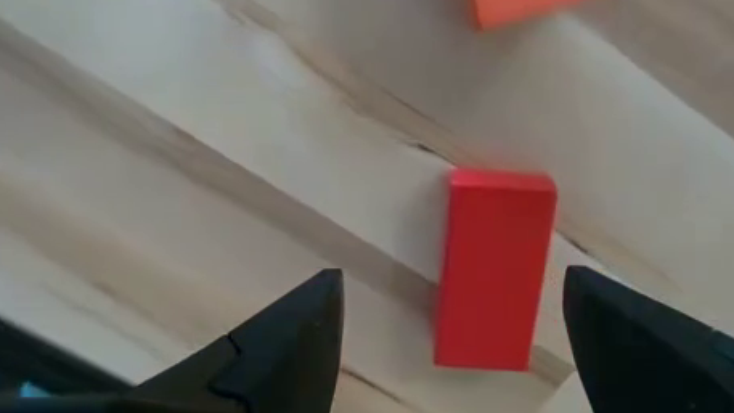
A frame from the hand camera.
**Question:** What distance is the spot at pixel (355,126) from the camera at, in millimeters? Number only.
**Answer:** 154

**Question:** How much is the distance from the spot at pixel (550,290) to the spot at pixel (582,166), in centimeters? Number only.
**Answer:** 4.2

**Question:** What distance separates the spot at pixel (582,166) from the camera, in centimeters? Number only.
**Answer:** 15.1

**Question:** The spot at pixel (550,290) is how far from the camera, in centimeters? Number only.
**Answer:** 16.6

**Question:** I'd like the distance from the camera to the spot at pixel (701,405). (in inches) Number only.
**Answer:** 2.4

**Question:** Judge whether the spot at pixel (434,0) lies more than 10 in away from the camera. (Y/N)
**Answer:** N

